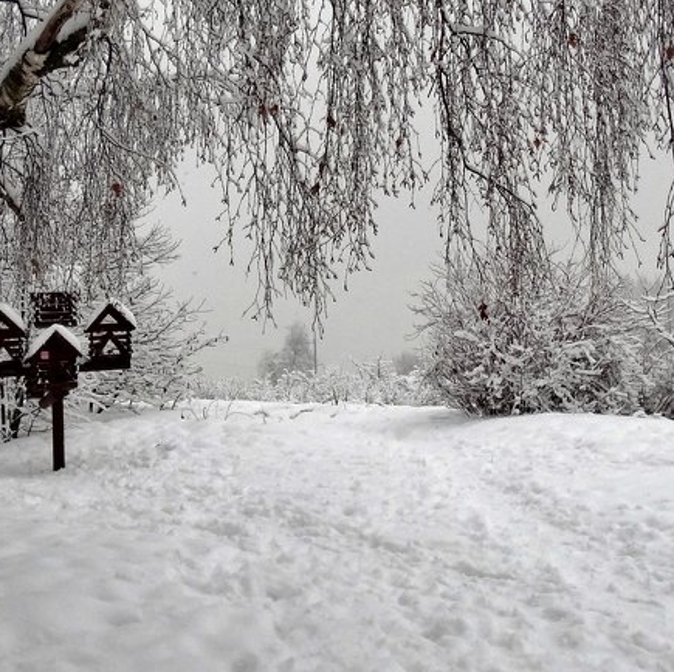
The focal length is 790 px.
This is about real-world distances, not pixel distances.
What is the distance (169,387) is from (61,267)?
6484 mm

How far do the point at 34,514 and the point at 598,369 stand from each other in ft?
28.8

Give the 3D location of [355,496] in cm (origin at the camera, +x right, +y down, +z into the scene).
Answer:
(17, 136, 712)

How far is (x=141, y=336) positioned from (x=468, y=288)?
10267mm

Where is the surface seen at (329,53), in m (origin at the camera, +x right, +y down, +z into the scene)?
(-0.03, -1.13, 3.05)

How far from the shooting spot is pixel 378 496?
7151 mm

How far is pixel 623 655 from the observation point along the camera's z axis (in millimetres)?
3627

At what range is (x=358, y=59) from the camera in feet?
9.87

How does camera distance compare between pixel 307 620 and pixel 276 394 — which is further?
pixel 276 394

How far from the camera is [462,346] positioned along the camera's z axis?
12.4 m

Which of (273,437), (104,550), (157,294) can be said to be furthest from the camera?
(157,294)

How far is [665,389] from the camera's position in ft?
44.8

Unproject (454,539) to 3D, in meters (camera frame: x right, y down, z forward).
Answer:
(0.81, 1.37, 5.63)

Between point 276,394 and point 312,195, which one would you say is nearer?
point 312,195

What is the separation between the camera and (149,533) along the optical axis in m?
5.31

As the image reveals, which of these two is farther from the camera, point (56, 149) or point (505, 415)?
point (505, 415)

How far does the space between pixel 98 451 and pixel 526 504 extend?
18.3ft

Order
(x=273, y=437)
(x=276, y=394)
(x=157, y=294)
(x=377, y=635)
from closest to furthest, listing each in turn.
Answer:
(x=377, y=635)
(x=273, y=437)
(x=157, y=294)
(x=276, y=394)

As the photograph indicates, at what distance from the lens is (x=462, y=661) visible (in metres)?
3.56

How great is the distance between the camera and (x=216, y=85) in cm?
433

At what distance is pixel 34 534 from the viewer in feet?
16.2

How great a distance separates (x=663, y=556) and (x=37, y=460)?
25.0ft

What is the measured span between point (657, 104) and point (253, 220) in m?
1.86
